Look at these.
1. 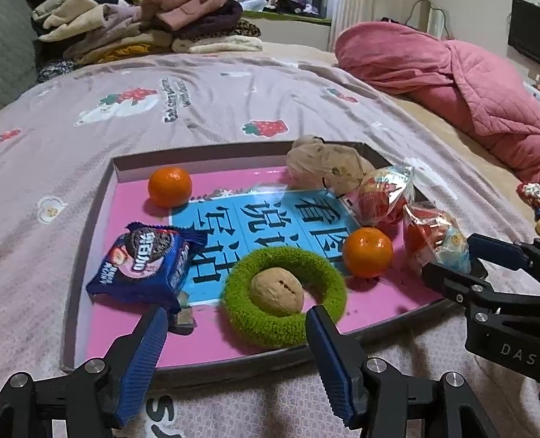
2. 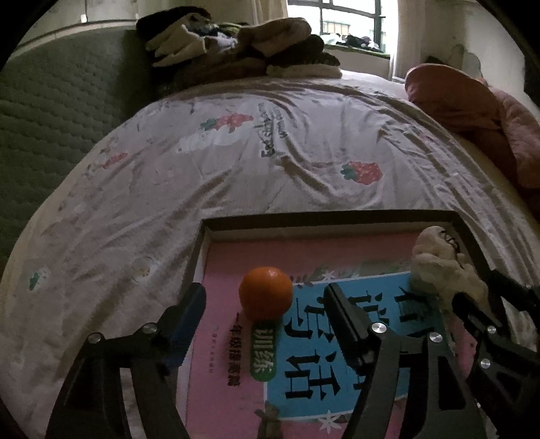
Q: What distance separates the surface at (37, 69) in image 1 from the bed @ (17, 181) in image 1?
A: about 1005 mm
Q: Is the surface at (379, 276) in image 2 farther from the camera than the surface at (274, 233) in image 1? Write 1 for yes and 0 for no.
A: 0
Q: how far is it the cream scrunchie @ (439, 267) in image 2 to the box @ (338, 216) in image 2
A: about 105 mm
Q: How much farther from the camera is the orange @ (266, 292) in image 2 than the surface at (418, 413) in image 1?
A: 73 mm
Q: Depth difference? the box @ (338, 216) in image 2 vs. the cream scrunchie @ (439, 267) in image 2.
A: about 73 mm
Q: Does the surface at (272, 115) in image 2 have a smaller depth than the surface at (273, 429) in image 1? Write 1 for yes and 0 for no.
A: 0
